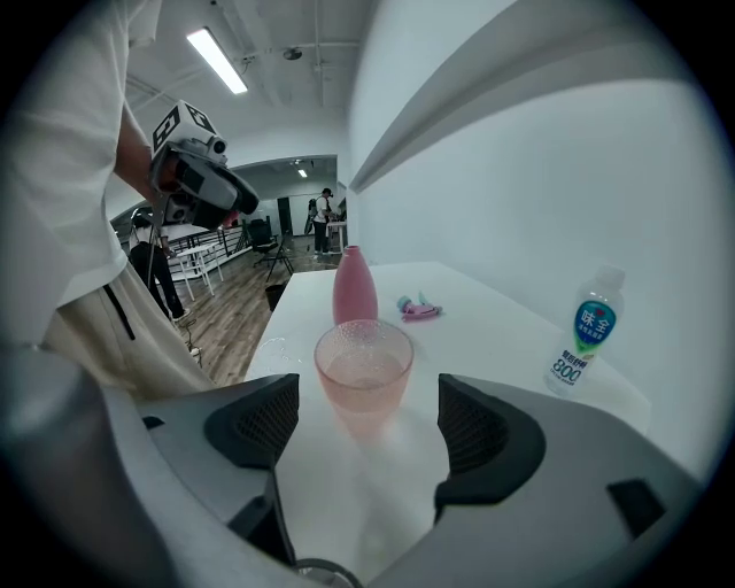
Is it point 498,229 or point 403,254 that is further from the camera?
point 403,254

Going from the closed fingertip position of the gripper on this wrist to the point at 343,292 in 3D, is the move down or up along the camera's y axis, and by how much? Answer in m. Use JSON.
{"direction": "up", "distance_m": 0.049}

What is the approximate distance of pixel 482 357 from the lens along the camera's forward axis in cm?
23.3

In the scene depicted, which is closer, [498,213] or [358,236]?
[498,213]

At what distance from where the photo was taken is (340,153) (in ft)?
8.782

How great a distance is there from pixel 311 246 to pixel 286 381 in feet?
15.477

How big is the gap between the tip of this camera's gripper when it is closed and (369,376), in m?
0.060

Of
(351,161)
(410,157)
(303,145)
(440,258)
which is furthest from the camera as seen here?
(303,145)

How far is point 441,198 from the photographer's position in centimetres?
71.4

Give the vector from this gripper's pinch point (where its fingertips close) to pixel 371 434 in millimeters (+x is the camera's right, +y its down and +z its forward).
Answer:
(15, 100, 45)

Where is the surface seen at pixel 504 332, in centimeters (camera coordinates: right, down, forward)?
(27.7, 8.5, 28.1)

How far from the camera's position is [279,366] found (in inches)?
9.29

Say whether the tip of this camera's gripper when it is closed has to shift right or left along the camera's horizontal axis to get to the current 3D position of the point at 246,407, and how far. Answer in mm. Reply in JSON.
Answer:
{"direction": "left", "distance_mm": 35}

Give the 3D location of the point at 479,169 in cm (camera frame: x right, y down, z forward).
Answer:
(40.3, -41.8, 46.5)

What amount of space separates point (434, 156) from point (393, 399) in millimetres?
986

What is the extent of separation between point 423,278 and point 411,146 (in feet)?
3.013

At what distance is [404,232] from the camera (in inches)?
46.63

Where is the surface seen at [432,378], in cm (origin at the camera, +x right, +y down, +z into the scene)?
(9.4, 12.2, 21.3)

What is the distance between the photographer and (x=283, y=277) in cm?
288.0

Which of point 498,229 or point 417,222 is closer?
point 498,229

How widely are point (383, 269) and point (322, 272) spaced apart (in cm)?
23.0

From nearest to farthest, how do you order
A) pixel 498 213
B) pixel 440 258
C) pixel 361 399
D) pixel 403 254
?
1. pixel 361 399
2. pixel 498 213
3. pixel 440 258
4. pixel 403 254

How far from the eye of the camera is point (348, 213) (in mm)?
3279

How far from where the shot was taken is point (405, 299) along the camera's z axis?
0.360 metres

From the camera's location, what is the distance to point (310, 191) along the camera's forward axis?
434.3 centimetres

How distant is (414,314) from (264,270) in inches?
144.57

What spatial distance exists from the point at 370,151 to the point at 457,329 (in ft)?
4.957
